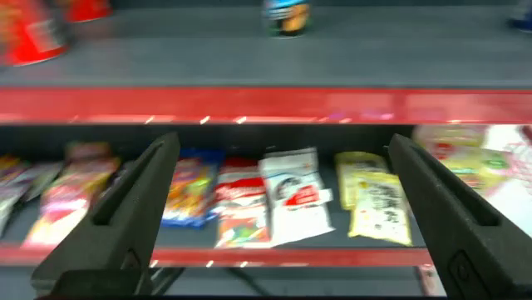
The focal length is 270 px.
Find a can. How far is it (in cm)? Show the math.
Position in the image: (291, 15)
Endpoints: (265, 18), (308, 18)
Span in the image = 308 - 265 = 43 px
Actual span: about 6.6 cm
Distance from the camera = focal length * actual span / span in the image = 270 * 6.6 / 43 = 41.4 cm
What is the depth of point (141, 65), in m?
0.357
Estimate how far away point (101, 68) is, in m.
0.353
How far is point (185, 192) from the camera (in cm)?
67.9
